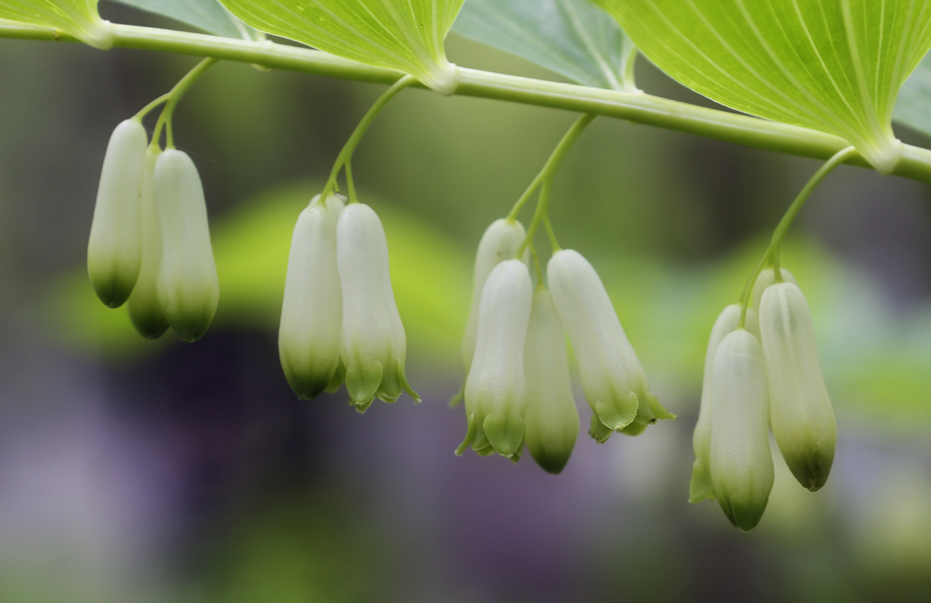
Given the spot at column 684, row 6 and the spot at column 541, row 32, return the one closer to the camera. The spot at column 684, row 6.
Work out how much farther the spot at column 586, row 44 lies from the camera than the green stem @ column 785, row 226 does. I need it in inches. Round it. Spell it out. One inch.
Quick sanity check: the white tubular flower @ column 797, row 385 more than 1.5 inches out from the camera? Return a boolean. True
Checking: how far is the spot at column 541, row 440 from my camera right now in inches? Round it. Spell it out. Three inches.
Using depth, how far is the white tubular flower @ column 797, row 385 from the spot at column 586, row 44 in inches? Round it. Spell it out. Two inches.
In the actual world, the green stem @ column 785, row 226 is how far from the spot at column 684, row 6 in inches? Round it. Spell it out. One inch.
